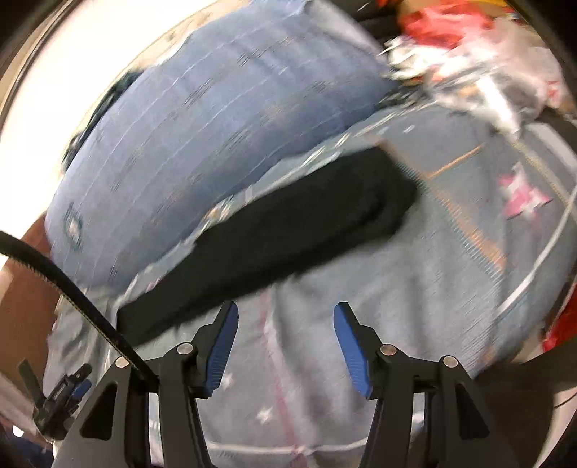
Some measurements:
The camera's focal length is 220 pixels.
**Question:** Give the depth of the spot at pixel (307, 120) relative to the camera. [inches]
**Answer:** 16.9 inches.

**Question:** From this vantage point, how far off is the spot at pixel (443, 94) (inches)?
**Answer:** 10.0 inches.

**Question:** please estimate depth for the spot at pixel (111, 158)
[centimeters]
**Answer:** 42.5 centimeters.

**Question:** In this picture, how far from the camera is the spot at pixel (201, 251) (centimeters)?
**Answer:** 32.1 centimeters.

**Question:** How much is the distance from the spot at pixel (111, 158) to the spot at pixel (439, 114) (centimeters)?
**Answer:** 74.6 centimeters.

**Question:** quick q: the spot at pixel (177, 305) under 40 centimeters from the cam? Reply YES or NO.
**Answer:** YES.

